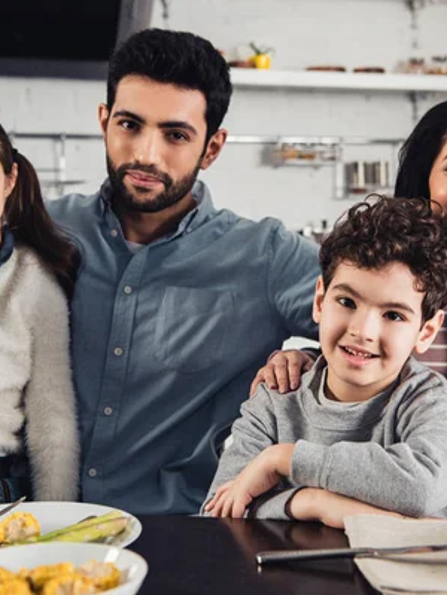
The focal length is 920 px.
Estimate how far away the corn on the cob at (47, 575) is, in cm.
84.6
